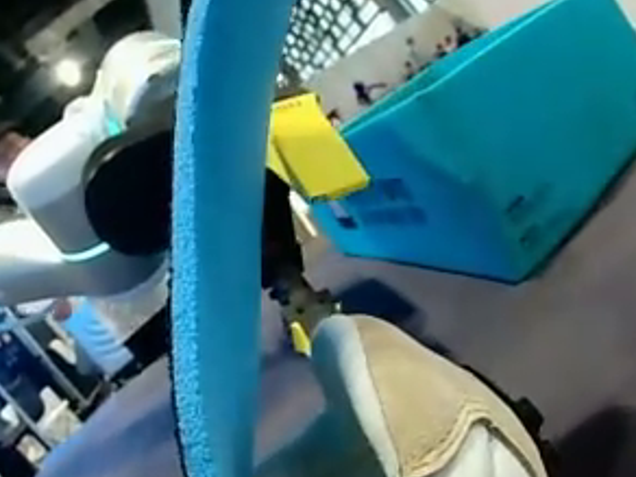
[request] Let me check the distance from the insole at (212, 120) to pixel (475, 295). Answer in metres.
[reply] 0.270 m.
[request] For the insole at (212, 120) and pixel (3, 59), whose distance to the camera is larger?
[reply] Pixel (3, 59).
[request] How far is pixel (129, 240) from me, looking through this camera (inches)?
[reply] 9.6 in.
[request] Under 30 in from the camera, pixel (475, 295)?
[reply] Yes.
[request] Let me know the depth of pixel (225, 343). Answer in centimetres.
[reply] 9.5 cm.
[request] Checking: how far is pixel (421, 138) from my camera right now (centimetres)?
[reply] 29.1 cm.
